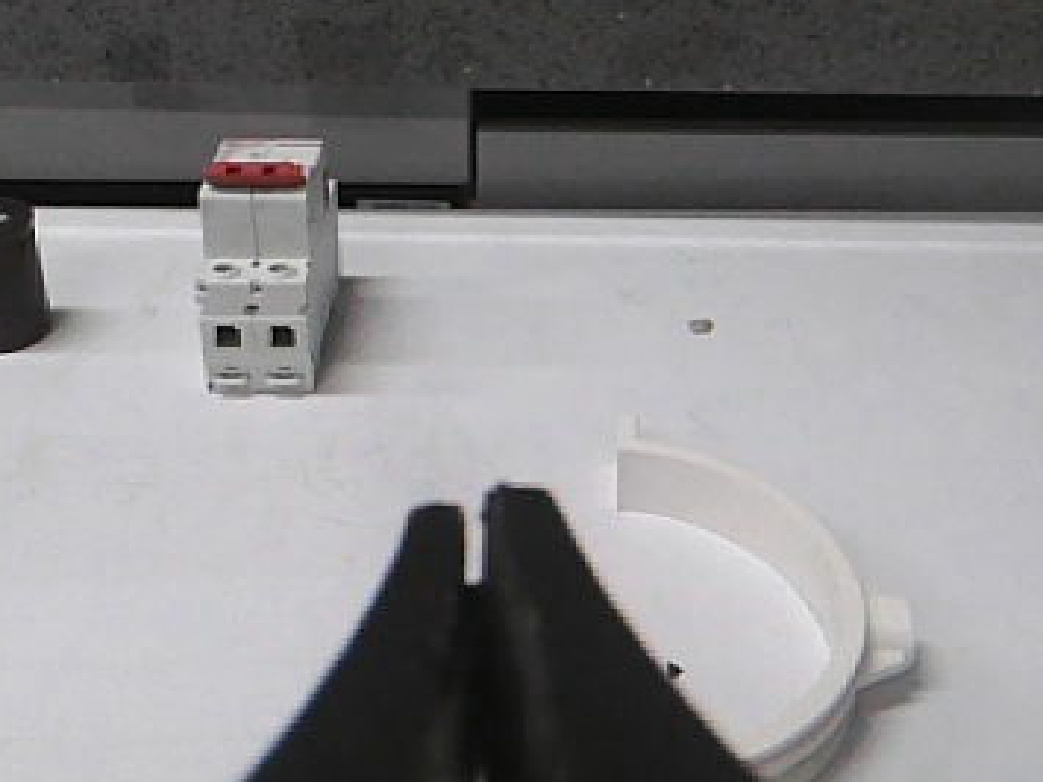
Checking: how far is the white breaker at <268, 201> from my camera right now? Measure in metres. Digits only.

0.462

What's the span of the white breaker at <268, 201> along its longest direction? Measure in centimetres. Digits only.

8.4

